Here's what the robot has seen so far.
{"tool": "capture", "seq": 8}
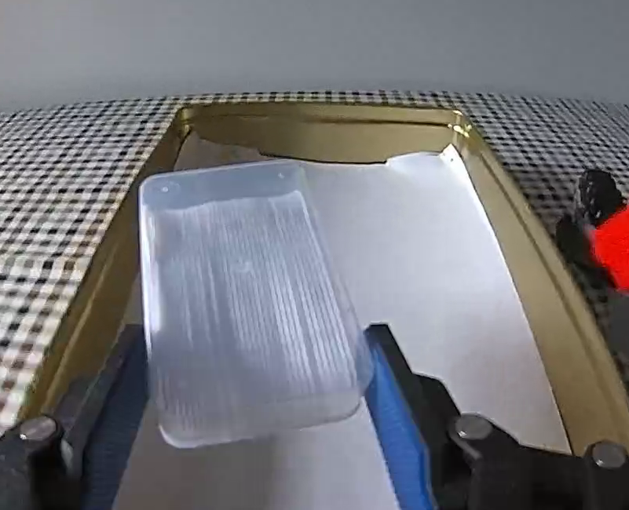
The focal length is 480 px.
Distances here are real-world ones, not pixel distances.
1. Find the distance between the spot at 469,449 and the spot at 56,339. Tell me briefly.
roughly 133 mm
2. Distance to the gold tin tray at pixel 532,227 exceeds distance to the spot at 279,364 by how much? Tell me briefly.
Just about 101 mm.
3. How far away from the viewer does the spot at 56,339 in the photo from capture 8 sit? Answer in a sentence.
Its depth is about 144 mm.
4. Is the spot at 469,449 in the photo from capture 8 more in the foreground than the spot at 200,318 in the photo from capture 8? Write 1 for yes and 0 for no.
1
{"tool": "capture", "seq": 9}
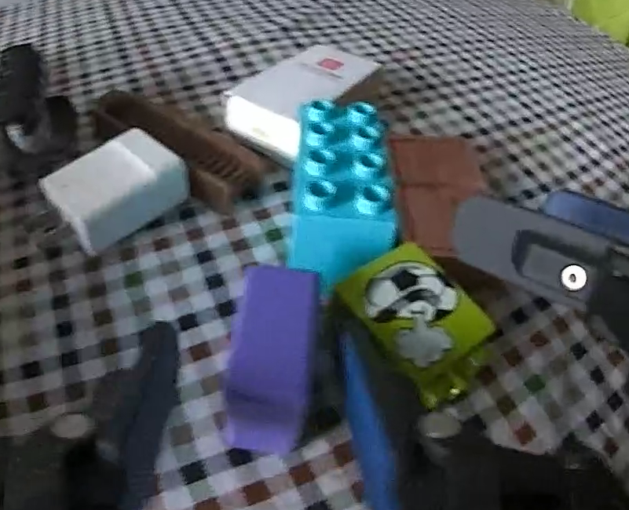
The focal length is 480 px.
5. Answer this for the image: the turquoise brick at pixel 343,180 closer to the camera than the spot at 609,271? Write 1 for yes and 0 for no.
0
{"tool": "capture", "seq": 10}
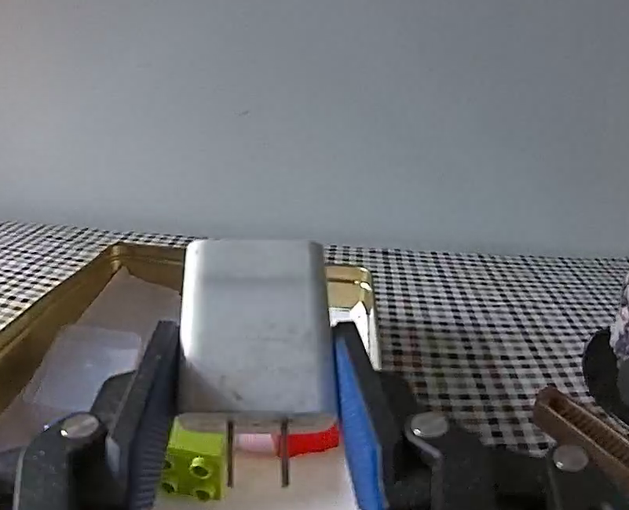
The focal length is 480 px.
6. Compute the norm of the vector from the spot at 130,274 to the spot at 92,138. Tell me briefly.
Around 224 mm.
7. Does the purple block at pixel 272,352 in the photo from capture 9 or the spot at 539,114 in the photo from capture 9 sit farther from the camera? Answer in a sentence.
The spot at 539,114 in the photo from capture 9 sits farther back.
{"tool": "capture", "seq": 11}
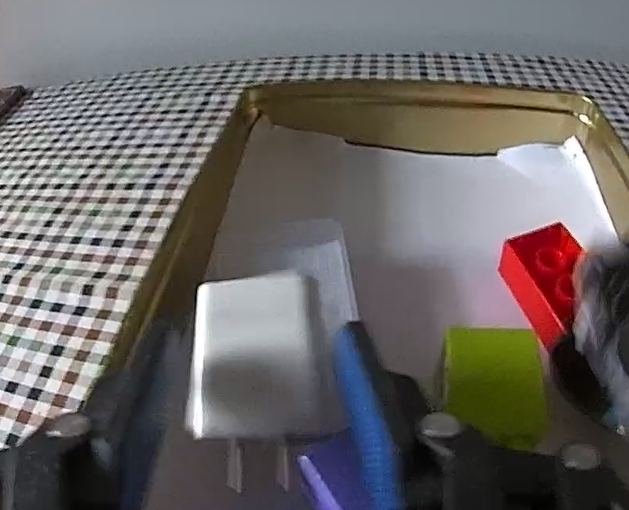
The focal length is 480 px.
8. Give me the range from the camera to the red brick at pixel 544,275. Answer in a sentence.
It's about 170 mm away.
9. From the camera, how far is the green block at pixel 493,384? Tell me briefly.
Maybe 130 mm.
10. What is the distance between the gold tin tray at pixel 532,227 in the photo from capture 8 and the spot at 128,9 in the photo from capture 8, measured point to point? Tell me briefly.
410 mm or so.
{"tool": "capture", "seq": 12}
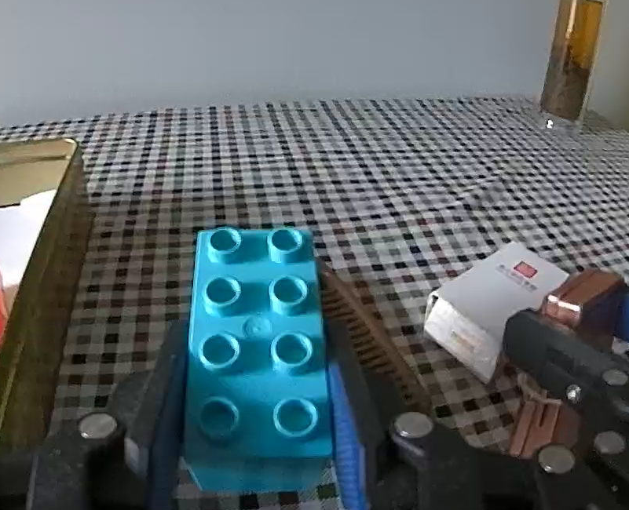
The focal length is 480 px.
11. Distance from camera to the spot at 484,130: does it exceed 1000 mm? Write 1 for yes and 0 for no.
0
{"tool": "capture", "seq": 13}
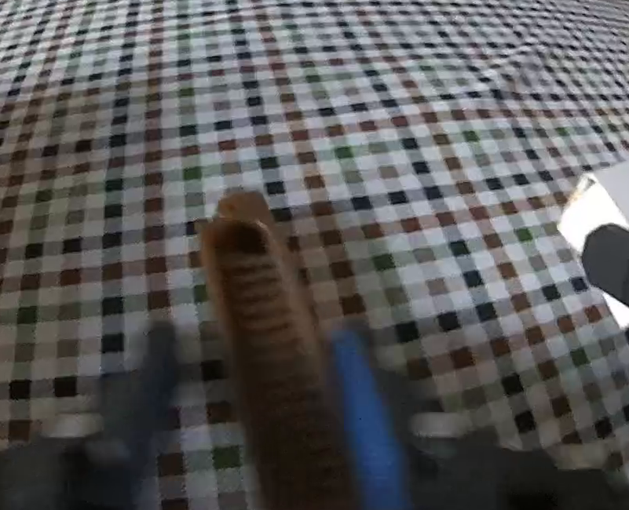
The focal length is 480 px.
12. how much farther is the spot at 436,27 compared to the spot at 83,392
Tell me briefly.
Looks like 122 mm.
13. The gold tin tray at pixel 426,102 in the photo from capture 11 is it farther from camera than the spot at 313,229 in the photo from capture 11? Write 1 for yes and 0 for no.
1
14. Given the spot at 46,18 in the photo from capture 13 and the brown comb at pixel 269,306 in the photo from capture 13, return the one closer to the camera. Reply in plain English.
The brown comb at pixel 269,306 in the photo from capture 13, it seems.
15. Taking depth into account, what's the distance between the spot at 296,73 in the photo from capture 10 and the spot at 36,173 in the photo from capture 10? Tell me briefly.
~324 mm
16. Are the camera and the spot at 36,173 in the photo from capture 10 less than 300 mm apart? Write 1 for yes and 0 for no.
0
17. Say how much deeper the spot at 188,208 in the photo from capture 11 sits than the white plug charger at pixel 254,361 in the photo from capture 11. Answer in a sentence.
It's 77 mm deeper.
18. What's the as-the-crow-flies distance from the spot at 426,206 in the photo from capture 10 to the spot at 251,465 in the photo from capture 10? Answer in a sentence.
It comes to 362 mm.
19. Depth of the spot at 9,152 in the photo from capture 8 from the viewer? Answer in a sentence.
That's 348 mm.
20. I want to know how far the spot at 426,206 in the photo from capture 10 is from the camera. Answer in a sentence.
Its depth is about 505 mm.
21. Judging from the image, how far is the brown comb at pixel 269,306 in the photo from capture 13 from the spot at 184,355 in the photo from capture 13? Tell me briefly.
Just about 26 mm.
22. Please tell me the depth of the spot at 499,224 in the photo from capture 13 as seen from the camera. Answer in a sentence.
The camera is 158 mm from the spot at 499,224 in the photo from capture 13.
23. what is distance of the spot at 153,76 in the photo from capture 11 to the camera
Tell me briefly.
Roughly 385 mm.
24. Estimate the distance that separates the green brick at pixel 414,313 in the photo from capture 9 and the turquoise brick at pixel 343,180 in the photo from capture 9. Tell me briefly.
About 47 mm.
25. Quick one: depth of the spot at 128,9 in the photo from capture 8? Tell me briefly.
Depth: 399 mm.
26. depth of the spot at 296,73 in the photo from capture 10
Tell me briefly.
456 mm, roughly.
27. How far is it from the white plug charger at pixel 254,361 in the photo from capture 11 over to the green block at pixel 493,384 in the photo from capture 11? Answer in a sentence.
I get 73 mm.
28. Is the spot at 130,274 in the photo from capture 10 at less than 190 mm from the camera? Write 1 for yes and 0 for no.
0
